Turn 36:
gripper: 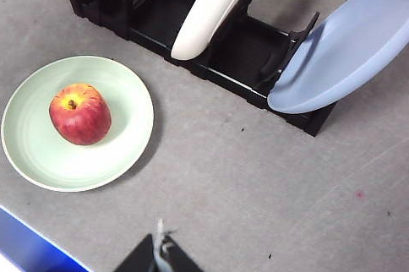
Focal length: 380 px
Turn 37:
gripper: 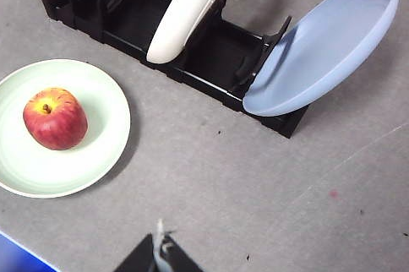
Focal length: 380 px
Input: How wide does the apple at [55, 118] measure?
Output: 2.7 inches
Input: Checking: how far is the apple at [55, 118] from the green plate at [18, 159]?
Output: 3.6 inches
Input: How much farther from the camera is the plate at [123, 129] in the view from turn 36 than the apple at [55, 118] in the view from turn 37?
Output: 2.7 inches
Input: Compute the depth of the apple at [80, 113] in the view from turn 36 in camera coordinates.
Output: 17.6 inches
